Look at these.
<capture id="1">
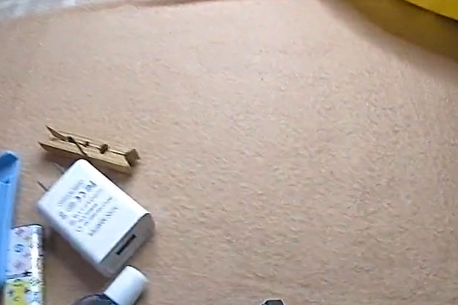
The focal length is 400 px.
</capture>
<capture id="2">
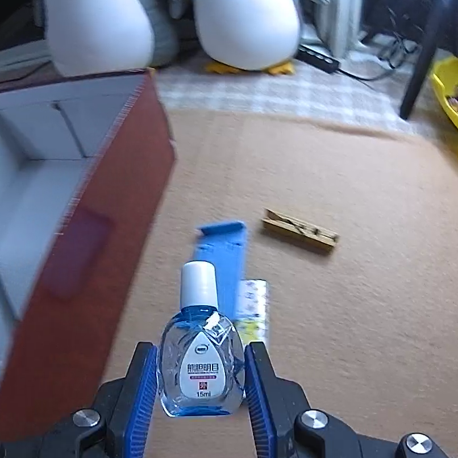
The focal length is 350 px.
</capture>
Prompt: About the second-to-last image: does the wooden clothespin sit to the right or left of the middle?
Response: left

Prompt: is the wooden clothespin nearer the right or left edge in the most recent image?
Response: right

